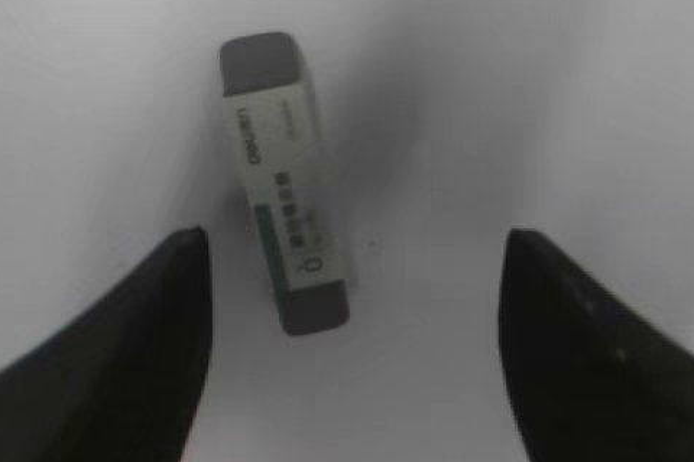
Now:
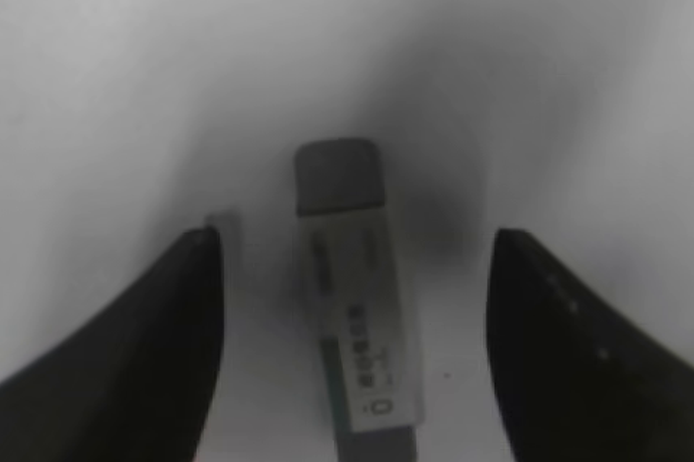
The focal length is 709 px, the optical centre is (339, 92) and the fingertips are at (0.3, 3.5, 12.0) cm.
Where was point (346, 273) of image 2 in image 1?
[271, 143]
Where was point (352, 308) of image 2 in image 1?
[278, 175]
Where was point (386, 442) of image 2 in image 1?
[320, 300]
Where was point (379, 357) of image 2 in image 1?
[306, 219]
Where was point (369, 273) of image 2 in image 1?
[290, 143]
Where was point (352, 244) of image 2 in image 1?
[273, 118]
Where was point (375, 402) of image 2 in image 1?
[306, 260]
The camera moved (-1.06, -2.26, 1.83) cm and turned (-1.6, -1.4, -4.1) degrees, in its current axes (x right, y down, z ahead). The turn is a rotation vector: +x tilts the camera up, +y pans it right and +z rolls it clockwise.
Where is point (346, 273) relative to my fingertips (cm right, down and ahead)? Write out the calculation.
In image 1: (271, 143)
Lens distortion: small
With the camera's turn undone = (271, 143) rotated by (1.6, 1.4, 4.1) degrees = (286, 119)
Shift in y = 119 - 273 = -154 px
Pixels from centre = 119 - 92 = 27 px
Depth = (focal length * move down - pixels from centre * move ahead) / shift = (709 * (-2.26) - 27 * 1.83) / (-154) = (-1602.34 - 49.41) / (-154) = -1651.75 / (-154) = 10.7 cm
Right of the camera = (x - centre x) * depth / focal length = (346 - 339) * 10.7 / 709 = 0.1 cm
Down from the camera = (y - centre y) * depth / focal length = (273 - 92) * 10.7 / 709 = 2.7 cm
Offset = (right, down, depth) - fingertips = (0.1, 2.7, 10.7) - (0.3, 3.5, 12.0) = (-0.2, -0.8, -1.3) cm
Between the fingers? maybe
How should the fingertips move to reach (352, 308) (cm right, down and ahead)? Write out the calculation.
In image 1: (278, 175)
Lens distortion: small
With the camera's turn undone = (278, 175) rotated by (1.6, 1.4, 4.1) degrees = (291, 151)
Shift in y = 151 - 308 = -157 px
Pixels from centre = 151 - 92 = 59 px
Depth = (focal length * move down - pixels from centre * move ahead) / shift = (709 * (-2.26) - 59 * 1.83) / (-157) = (-1602.34 - 107.97) / (-157) = -1710.31 / (-157) = 10.9 cm
Right of the camera = (x - centre x) * depth / focal length = (352 - 339) * 10.9 / 709 = 0.2 cm
Down from the camera = (y - centre y) * depth / focal length = (308 - 92) * 10.9 / 709 = 3.3 cm
Offset = (right, down, depth) - fingertips = (0.2, 3.3, 10.9) - (0.3, 3.5, 12.0) = (-0.1, -0.2, -1.1) cm
Between the fingers? yes
